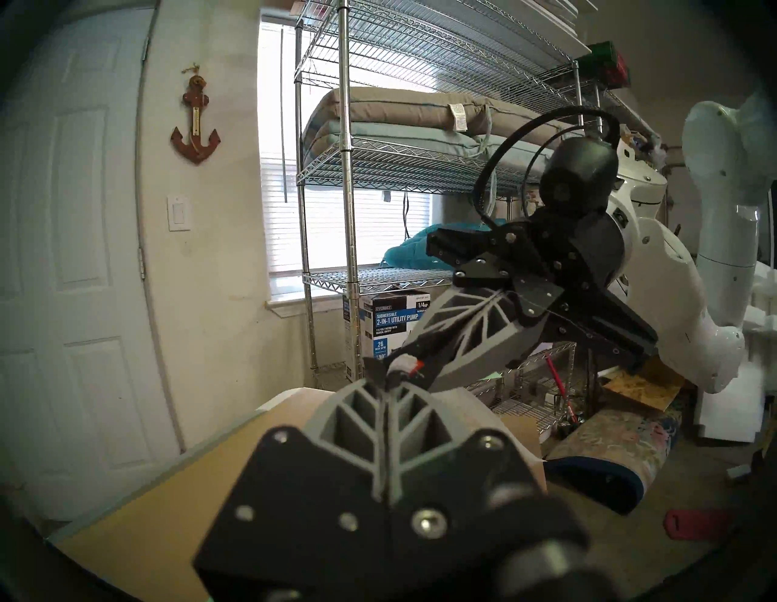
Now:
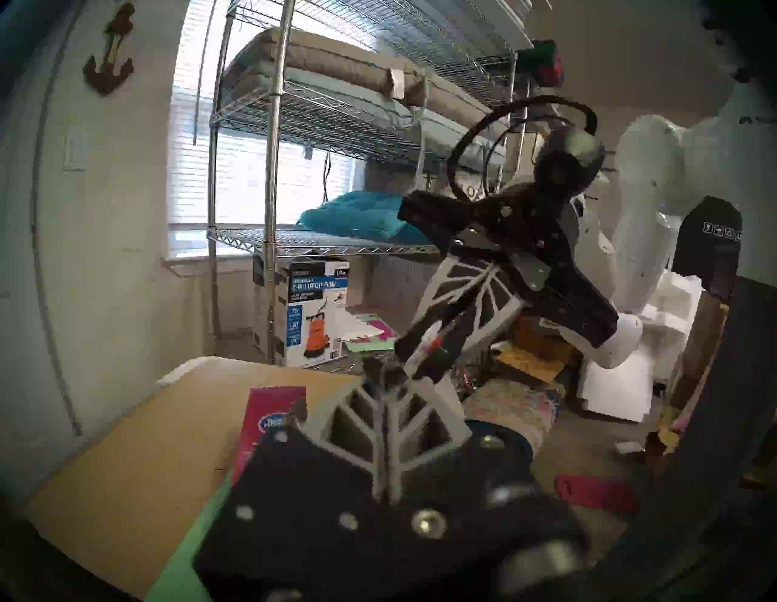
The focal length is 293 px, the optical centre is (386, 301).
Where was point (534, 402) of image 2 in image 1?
[647, 433]
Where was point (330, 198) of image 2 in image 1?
[412, 234]
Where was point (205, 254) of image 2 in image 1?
[302, 296]
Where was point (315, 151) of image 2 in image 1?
[393, 193]
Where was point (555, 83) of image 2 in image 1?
[623, 83]
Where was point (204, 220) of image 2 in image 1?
[300, 267]
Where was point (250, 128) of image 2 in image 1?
[332, 182]
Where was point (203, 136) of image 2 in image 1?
[292, 194]
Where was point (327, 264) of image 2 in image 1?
[408, 297]
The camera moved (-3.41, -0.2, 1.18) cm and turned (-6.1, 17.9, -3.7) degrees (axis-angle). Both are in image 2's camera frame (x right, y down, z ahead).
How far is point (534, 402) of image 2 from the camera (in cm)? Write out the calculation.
Match in image 1: (647, 433)
Lens distortion: too large to triangulate
Depth by eye ≈ 162.9 cm
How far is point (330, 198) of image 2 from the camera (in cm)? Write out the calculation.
Match in image 1: (412, 234)
Lens distortion: small
With the camera's turn undone = (412, 234) rotated by (6.1, -17.9, 3.7) degrees = (324, 197)
Parallax in x = 324 - 330 = -6 px, too small to triangulate
Depth by eye ≈ 143.7 cm
